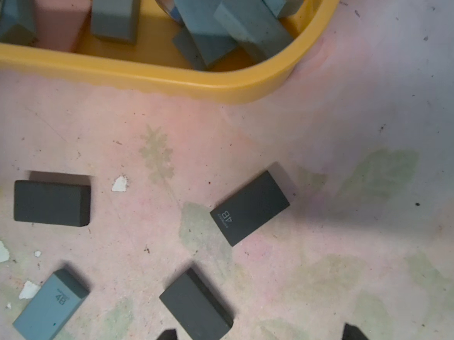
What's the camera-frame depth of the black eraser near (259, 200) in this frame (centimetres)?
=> 16.1 centimetres
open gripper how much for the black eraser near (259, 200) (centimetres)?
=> 2.5 centimetres
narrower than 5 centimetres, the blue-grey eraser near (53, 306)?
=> Yes
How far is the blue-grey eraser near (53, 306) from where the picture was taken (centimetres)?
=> 16.9 centimetres
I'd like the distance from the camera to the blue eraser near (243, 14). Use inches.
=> 5.3 inches
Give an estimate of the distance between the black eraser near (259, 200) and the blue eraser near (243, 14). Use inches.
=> 3.7 inches
